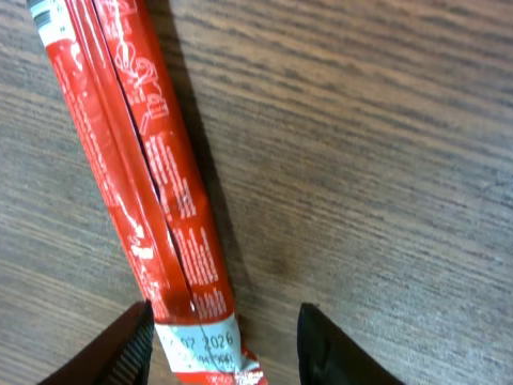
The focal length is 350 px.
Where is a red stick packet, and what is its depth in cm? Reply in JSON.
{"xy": [97, 36], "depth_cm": 7.9}
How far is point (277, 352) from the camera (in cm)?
11.6
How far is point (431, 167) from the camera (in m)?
0.08
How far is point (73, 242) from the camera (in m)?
0.12
